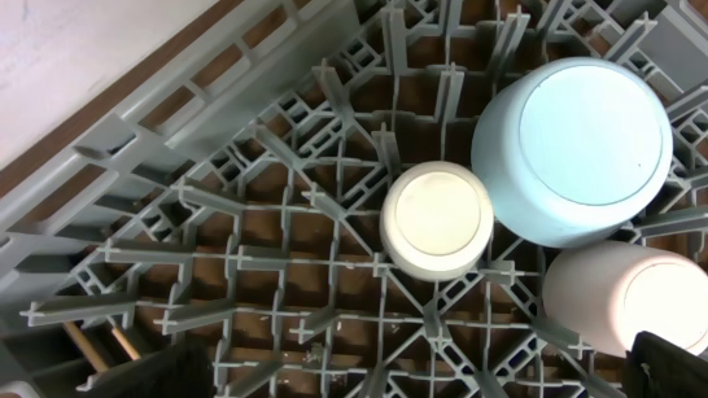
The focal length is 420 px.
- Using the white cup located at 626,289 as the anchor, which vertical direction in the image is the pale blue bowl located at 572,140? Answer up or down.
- Up.
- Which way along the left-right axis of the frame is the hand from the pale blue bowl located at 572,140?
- Left.
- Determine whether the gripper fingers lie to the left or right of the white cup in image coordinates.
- Left.
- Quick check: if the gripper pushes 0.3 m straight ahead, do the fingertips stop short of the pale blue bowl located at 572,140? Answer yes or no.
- No.
